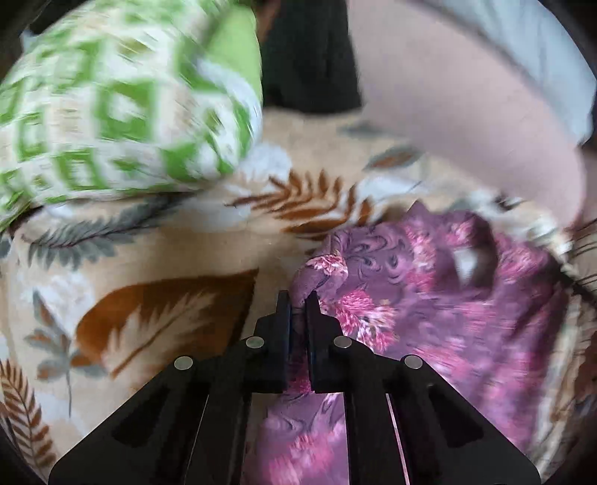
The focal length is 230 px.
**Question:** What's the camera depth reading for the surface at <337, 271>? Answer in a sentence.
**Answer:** From where the picture was taken, the surface at <337, 271> is about 0.143 m away.

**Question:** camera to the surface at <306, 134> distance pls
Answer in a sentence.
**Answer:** The depth of the surface at <306, 134> is 0.218 m.

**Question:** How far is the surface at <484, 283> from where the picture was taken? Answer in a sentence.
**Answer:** The surface at <484, 283> lies at roughly 0.181 m from the camera.

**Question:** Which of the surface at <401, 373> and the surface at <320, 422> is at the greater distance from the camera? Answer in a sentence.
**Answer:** Between the surface at <401, 373> and the surface at <320, 422>, the more distant from the lens is the surface at <320, 422>.

